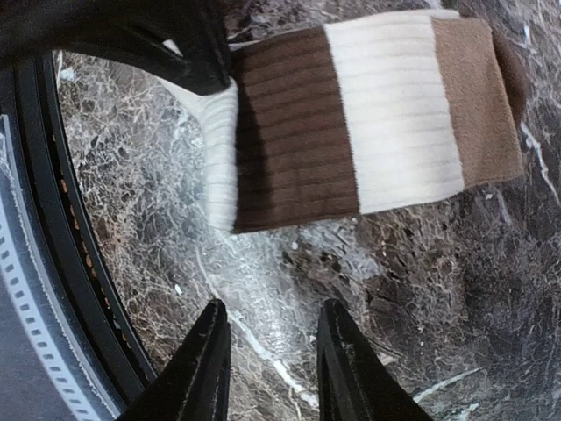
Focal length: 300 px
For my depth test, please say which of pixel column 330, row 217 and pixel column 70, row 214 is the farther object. pixel column 70, row 214
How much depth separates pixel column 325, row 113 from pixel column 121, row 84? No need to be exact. 2 cm
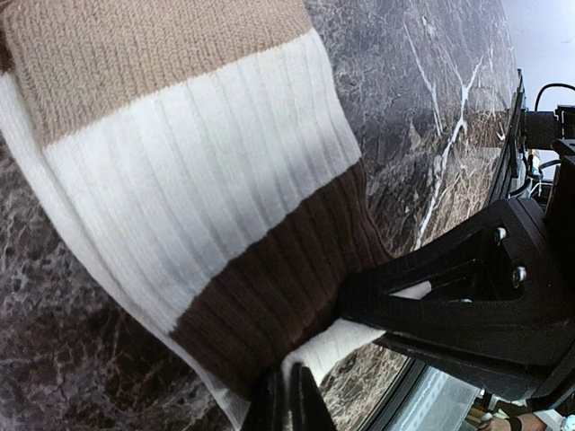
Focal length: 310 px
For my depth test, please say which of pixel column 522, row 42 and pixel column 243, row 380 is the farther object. pixel column 522, row 42
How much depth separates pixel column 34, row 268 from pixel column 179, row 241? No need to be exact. 2 cm
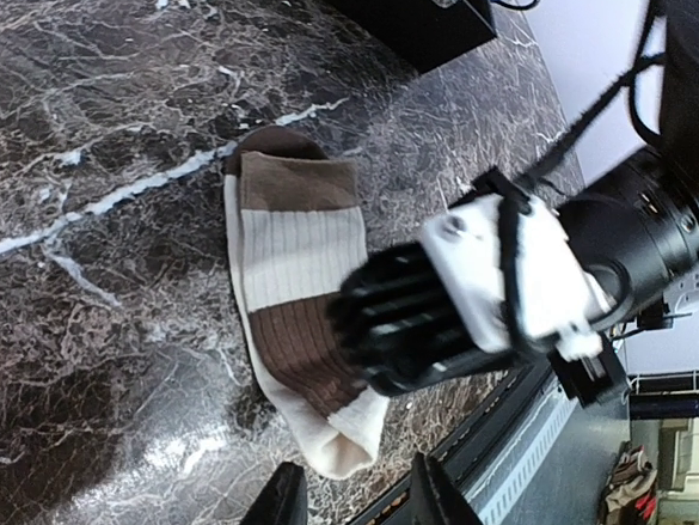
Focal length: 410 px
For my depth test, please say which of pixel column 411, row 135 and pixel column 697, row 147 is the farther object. pixel column 411, row 135
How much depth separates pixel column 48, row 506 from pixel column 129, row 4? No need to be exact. 5 cm
